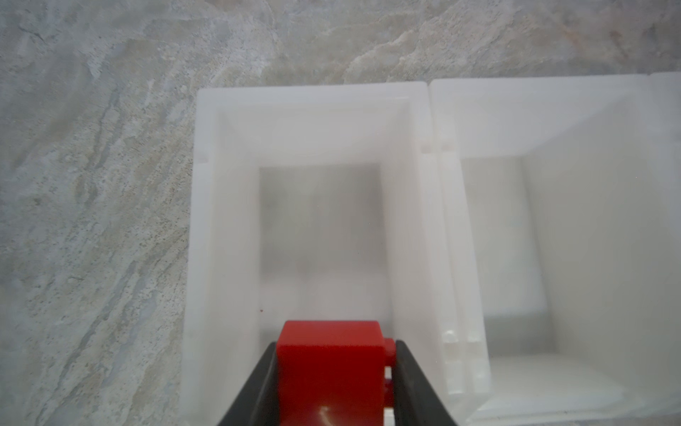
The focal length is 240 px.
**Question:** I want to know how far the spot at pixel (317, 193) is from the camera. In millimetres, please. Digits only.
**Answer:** 193

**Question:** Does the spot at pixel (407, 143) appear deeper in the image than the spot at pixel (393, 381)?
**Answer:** Yes.

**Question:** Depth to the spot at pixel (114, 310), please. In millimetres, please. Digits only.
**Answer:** 178

